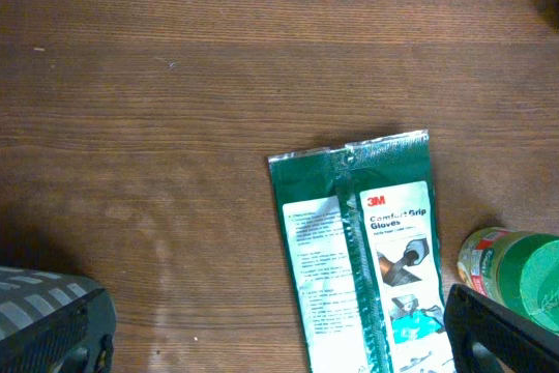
After the green-lidded jar and the green glove pack trade places, the green-lidded jar ends up on which side of where it started in the image, left or right?
left
Counting the green glove pack and the green-lidded jar, how many lie further left in the image than the green-lidded jar: none or one?
one
